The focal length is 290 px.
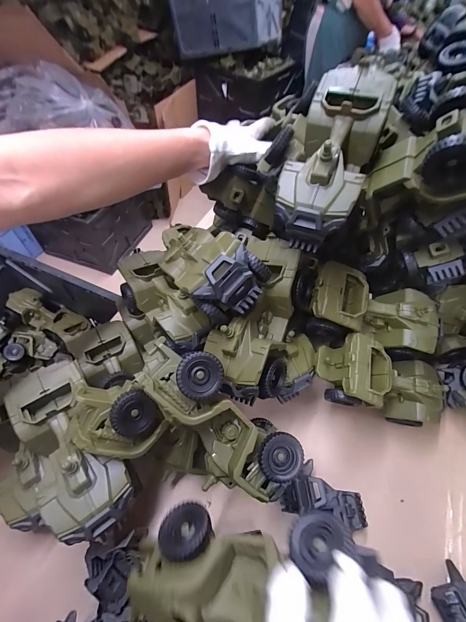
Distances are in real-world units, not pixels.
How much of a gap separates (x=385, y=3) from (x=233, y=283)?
1806 millimetres

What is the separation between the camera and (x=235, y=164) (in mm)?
389

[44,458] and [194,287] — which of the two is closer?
[194,287]

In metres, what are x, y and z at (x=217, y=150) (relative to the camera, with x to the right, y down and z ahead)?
(-0.019, -0.194, 0.353)

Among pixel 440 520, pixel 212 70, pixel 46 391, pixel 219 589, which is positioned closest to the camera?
pixel 219 589

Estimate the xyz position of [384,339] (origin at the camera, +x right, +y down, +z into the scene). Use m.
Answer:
(0.197, 0.037, 0.380)

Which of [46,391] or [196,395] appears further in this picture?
[46,391]

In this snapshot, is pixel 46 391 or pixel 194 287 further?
pixel 46 391

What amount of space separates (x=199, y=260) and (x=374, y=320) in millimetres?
244

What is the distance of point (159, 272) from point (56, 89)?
4.026ft

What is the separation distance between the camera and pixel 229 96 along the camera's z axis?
1.47 m

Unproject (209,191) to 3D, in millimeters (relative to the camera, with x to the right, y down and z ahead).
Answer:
(-35, -176, 429)

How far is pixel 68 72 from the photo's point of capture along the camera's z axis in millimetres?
1128

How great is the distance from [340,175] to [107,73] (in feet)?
5.44

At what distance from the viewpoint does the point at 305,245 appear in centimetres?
32.3

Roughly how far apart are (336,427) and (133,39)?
1.73 metres

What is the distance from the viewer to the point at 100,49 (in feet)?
4.01

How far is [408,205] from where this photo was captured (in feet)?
1.15

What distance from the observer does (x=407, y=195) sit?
0.34 meters

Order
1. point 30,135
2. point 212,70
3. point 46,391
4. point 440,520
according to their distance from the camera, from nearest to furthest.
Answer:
point 30,135 → point 46,391 → point 440,520 → point 212,70

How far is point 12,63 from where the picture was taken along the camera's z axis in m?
1.20

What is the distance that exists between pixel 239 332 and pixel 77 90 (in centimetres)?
135.5

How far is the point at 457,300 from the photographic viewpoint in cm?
39.4
